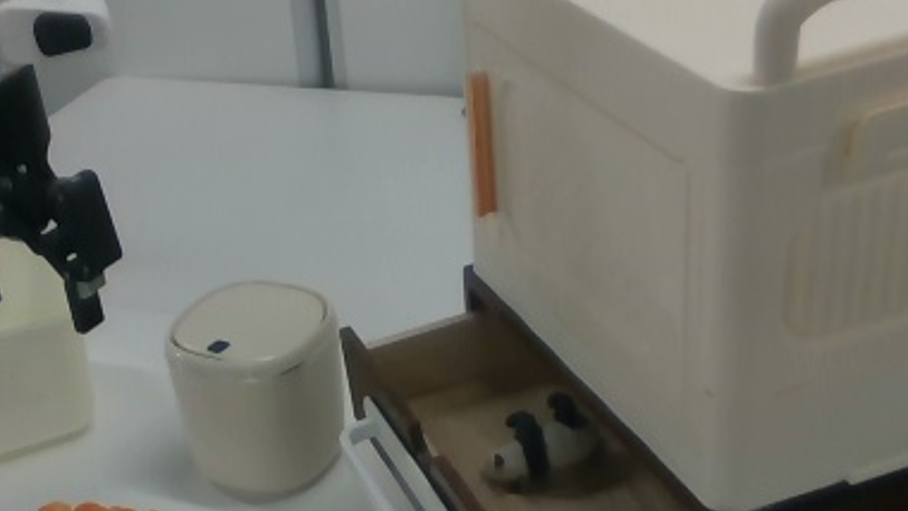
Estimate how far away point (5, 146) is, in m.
0.85
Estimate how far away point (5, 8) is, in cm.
81.0
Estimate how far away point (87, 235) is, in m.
0.86
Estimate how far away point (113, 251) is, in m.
0.88
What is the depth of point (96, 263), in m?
0.87
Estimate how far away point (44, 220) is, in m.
0.89
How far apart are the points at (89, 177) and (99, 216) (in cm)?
2.3
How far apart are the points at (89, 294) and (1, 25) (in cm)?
17.2
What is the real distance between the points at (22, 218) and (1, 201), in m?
0.02
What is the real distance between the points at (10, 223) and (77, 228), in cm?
5.0
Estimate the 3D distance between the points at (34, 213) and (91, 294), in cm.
6.1
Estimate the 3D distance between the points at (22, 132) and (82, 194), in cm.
5.0
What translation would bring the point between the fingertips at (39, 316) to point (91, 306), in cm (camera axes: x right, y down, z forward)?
4.0, -0.3, -4.3
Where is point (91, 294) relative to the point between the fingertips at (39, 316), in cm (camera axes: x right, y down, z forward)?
4.0, -1.0, -4.5
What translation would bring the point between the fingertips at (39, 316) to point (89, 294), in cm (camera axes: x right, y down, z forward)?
3.9, -1.0, -4.7
